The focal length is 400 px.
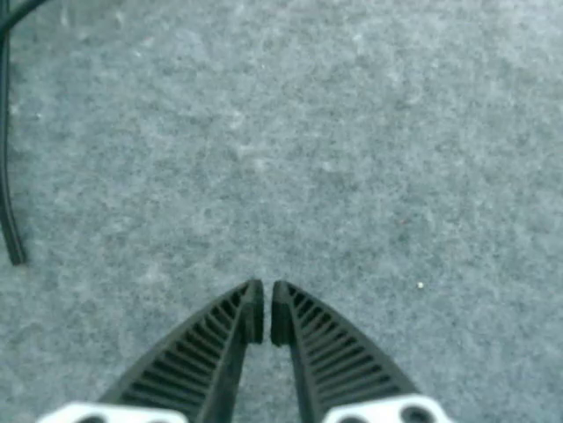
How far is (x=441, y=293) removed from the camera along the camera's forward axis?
0.452ft

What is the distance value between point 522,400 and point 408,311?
49 millimetres

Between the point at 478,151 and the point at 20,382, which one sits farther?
the point at 478,151

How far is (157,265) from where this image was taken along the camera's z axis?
13.2 centimetres

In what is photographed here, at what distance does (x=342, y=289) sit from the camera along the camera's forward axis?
13.5 centimetres

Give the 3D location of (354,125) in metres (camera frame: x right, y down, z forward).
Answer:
(0.022, -0.031, 0.144)

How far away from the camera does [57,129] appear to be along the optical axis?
135 mm

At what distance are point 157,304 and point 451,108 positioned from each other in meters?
0.125

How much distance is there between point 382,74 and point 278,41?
4.0 cm

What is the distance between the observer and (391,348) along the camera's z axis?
0.134 meters

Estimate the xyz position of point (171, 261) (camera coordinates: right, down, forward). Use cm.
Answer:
(-4.1, 1.6, 13.3)

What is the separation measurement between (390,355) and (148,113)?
0.117 m

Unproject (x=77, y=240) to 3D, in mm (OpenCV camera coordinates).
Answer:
(-71, 9, 131)

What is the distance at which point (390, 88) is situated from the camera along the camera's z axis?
147 mm

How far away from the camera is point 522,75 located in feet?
0.499

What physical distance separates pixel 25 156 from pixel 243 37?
8.5 centimetres

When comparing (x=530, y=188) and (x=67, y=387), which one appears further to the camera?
(x=530, y=188)

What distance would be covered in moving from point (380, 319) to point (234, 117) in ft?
0.283

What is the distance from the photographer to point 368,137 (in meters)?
0.143

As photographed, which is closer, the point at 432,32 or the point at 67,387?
the point at 67,387

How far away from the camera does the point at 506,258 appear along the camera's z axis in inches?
5.56
